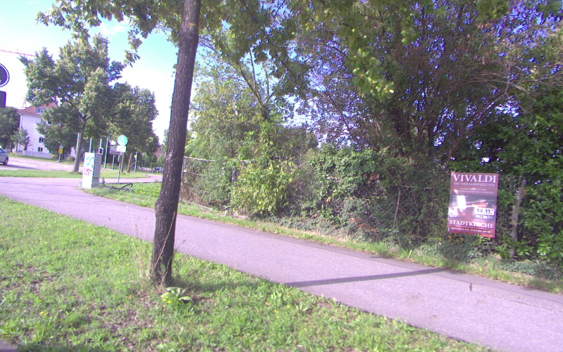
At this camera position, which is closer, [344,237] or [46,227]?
[46,227]

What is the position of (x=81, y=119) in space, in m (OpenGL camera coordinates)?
(-14.39, 3.93, -25.68)

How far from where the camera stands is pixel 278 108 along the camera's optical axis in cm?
924

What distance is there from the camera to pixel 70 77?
80.1 ft

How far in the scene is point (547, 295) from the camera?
511cm

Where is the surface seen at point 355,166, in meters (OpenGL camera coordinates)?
(1.74, 0.22, -7.94)

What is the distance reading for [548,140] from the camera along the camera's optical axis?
19.4 ft

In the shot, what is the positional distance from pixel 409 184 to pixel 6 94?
11.0 m

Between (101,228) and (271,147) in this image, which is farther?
(271,147)

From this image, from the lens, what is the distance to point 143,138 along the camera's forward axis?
36177mm

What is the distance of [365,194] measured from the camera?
26.8ft

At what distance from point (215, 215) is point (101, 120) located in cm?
2259

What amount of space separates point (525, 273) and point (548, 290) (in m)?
0.56

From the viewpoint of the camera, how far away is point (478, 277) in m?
5.77

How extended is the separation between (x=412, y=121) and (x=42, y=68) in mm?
24686

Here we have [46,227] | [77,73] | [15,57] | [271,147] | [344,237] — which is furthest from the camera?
[77,73]

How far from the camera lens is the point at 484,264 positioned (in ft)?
20.6

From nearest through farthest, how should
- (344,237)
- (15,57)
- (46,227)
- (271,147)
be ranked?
(46,227), (344,237), (271,147), (15,57)

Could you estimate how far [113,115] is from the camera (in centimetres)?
2484

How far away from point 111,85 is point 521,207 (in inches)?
1052

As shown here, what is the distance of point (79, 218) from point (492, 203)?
28.7ft

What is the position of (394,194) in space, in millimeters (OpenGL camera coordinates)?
(2585, -414, -7678)

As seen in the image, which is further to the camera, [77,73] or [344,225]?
[77,73]
